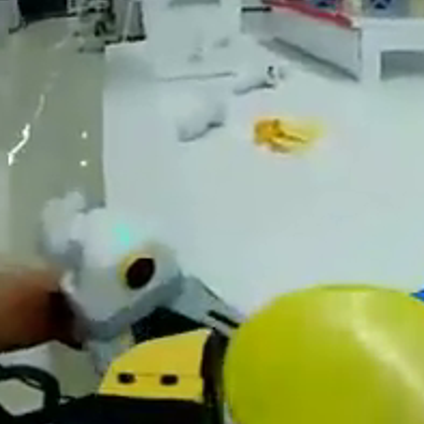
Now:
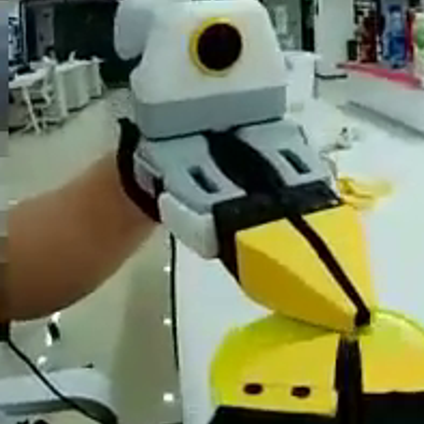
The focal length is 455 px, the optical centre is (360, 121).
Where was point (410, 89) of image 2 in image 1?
[337, 28]
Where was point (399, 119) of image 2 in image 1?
[326, 58]
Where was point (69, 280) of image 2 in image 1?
moved
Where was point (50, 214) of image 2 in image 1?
moved
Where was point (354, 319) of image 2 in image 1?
moved
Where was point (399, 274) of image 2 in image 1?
[336, 225]
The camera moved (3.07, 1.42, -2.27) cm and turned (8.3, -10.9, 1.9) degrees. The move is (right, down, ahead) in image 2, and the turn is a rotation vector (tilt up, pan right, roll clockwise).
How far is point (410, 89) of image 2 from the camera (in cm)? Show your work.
In image 1: (337, 28)
Lens distortion: small
Without the rotation = (337, 28) rotated by (-8.3, 10.9, -1.9) degrees = (422, 94)
Parallax in x = 422 - 410 = 12 px
Pixels from centre = 422 - 360 = 62 px
Depth = (focal length × move right - pixels from centre × move ahead) / parallax = (455 × 3.07 - 62 × (-2.27)) / 12 = (1396.85 - (-140.74)) / 12 = 1537.59 / 12 = 128.1 cm
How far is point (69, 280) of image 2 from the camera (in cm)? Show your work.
In image 1: it moved, so can't triangulate
Depth by eye ≈ 28.9 cm
